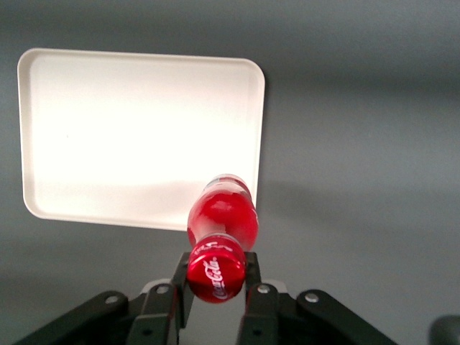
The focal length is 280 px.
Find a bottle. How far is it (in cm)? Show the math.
Position in the image: (223, 226)
Edge pixels: (188, 237), (255, 238)
Apparent size = √((255 - 188)² + (238 - 237)²) = 67 px
Real size ≈ 4.3 cm
Distance = focal length × real size / apparent size = 280 × 4.3 / 67 = 18.0 cm
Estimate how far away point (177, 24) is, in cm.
40.8
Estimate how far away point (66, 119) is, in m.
0.437
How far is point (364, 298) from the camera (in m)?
0.452
